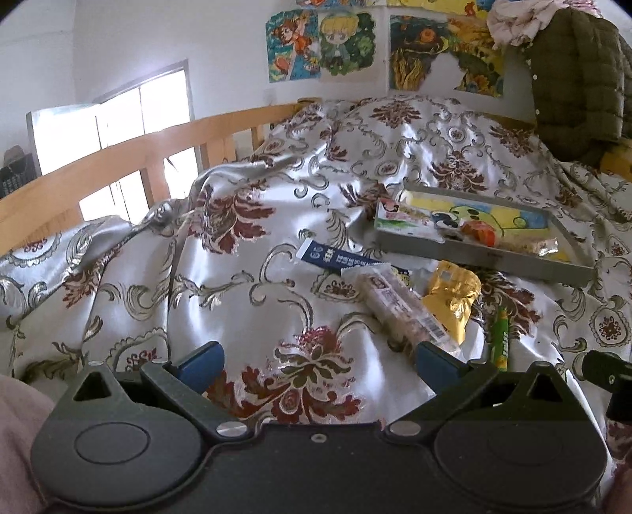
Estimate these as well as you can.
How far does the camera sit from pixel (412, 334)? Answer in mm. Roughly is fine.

approx. 238 millimetres

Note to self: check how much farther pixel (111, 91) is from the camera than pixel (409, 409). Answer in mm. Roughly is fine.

approx. 1113 millimetres

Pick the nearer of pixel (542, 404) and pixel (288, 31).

pixel (542, 404)

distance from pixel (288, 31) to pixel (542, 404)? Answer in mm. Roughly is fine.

approx. 1502 millimetres

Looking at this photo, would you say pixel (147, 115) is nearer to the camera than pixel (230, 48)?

no

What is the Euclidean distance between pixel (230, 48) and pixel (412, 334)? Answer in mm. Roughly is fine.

approx. 1536 millimetres

